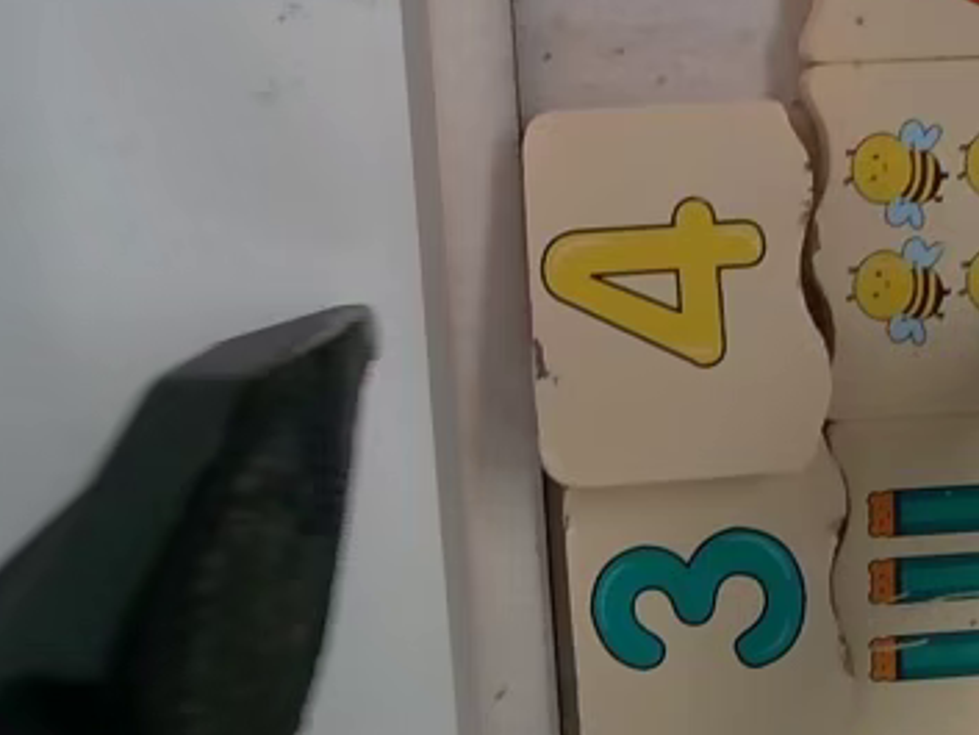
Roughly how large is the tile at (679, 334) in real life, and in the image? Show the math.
Physical size: about 3.6 cm
Edge pixels: (667, 106), (687, 477)
Size in pixels = sqrt((687 - 667)^2 + (477 - 106)^2) = 372 px
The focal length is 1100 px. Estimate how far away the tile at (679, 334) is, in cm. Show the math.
Depth = focal length * physical size / size in pixels = 1100 * 3.6 / 372 = 10.6 cm
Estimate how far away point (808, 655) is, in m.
0.111
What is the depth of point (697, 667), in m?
0.111
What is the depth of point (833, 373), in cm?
11.0
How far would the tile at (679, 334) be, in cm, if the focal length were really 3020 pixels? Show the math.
Depth = focal length * physical size / size in pixels = 3020 * 3.6 / 372 = 29.2 cm
